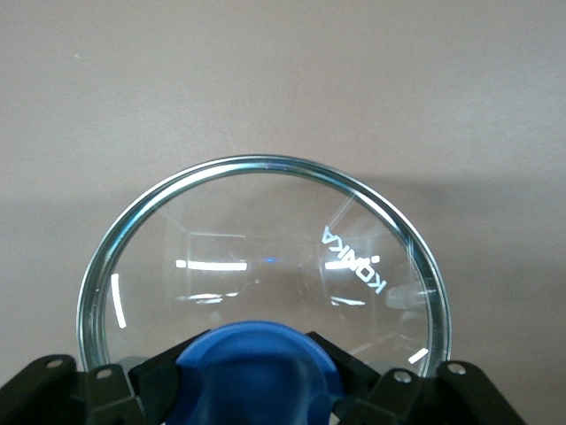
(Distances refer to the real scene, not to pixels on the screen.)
**Question:** What distance separates the spot at (108, 50) from the spot at (361, 328)?
**Answer:** 29.1 centimetres

**Question:** Between the spot at (314, 260) and the spot at (455, 180), what's the distance?
**Answer:** 13.1 centimetres

**Question:** The spot at (361, 328) is how far from the camera?
**Answer:** 25.1 centimetres

**Question:** Distance between the spot at (535, 35) and the spot at (81, 199) please
**Answer:** 38.0 centimetres

**Question:** Give me the range from the camera to the spot at (96, 49).
**Answer:** 27.3 centimetres

**Question:** How far is the spot at (535, 35) from me, looking through this camera?
**Answer:** 25.5 centimetres

**Question:** Tell me the distance from the camera to the spot at (455, 180).
**Answer:** 27.0 centimetres

